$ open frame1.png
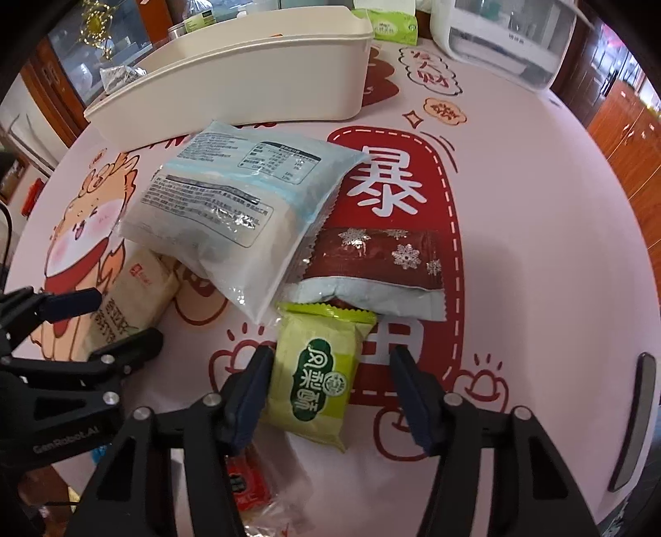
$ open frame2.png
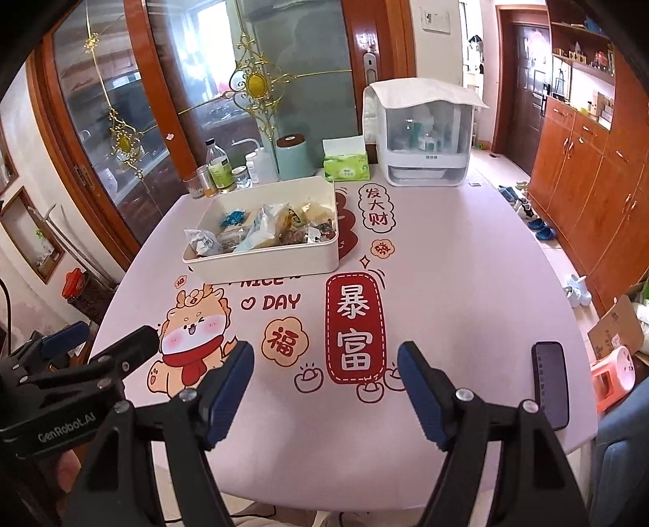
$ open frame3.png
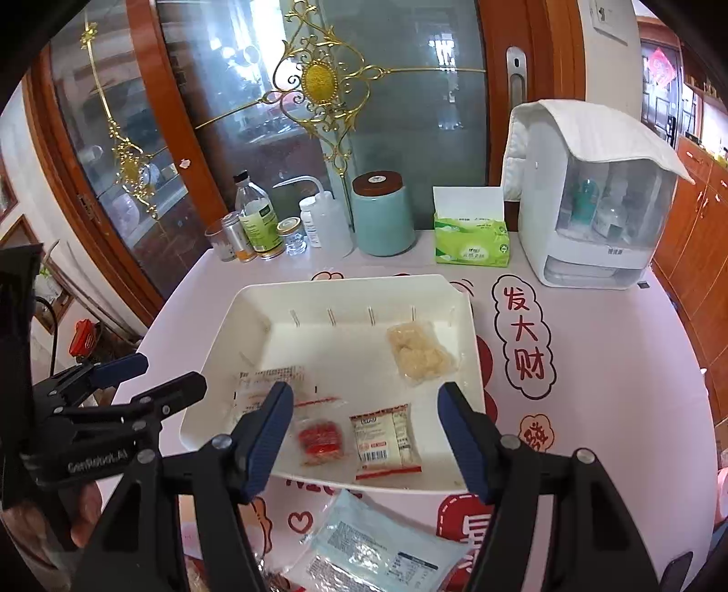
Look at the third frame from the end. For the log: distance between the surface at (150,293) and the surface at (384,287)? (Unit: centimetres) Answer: About 13.5 cm.
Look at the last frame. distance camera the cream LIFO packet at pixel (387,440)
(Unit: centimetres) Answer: About 28.9 cm.
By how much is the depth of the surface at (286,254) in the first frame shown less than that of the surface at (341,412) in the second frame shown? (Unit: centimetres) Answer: 18.8 cm.
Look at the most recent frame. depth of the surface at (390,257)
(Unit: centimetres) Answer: About 50.7 cm.
